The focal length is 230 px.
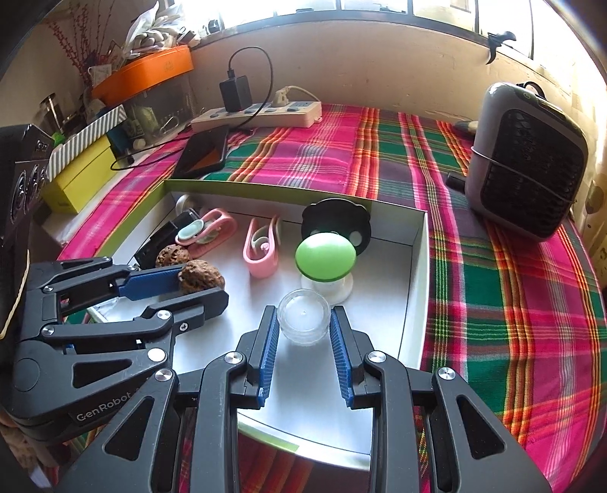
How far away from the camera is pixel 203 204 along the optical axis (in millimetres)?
201

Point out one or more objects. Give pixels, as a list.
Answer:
- clear round jar (303, 317)

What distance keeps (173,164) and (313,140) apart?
0.216 metres

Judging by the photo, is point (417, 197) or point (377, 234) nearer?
point (377, 234)

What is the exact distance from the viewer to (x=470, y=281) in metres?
0.138

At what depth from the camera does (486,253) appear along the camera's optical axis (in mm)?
150

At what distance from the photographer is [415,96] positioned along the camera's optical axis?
0.349m

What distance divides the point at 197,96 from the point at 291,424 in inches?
26.81

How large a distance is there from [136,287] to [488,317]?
0.765 feet

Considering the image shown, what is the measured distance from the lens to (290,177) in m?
0.232

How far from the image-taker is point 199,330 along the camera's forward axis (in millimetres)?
137

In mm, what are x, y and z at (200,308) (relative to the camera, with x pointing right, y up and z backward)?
(-56, -30, -118)

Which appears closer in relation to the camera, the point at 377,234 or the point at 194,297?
the point at 194,297

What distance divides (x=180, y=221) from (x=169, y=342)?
0.389 ft

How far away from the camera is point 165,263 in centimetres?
14.9

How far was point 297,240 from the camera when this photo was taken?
0.573ft

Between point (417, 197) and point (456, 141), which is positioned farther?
point (456, 141)

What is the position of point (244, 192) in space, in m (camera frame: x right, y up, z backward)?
(-0.046, 0.049, -0.178)
